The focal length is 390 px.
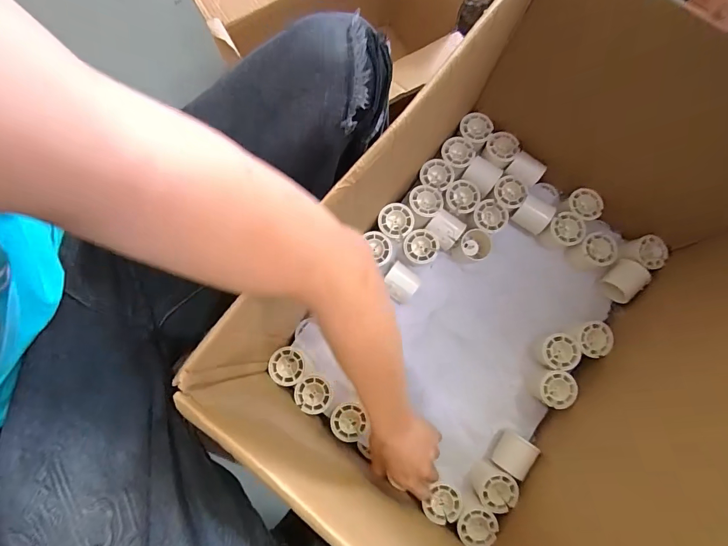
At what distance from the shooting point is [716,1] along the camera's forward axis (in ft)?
1.638

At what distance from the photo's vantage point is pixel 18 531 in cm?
28.1

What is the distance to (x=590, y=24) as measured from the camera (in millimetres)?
471

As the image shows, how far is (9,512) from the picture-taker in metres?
0.283

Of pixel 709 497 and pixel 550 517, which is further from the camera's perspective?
pixel 550 517

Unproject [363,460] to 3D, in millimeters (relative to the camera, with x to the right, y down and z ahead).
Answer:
(-1, 286, 593)

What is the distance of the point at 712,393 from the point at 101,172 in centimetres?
70.8

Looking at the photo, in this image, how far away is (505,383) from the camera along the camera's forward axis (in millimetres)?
635

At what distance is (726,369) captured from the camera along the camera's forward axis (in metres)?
0.524

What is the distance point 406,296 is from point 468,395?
0.189m

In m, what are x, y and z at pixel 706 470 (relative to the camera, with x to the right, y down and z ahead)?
(0.422, 0.244, 0.479)

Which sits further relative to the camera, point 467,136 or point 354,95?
point 467,136

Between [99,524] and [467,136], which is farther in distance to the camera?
[467,136]

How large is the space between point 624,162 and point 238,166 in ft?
2.133

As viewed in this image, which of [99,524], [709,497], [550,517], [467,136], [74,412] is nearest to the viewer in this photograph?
[99,524]

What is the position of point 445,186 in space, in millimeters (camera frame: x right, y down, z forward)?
(134, -143, 639)

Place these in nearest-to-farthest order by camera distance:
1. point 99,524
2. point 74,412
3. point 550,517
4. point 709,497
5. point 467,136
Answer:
point 99,524 → point 74,412 → point 709,497 → point 550,517 → point 467,136

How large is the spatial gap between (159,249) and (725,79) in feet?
2.193

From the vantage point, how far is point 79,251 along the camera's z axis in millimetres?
365

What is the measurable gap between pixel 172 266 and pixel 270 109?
0.568 feet

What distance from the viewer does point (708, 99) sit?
512mm

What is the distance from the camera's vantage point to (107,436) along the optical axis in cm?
31.4

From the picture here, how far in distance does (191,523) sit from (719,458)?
0.598 metres
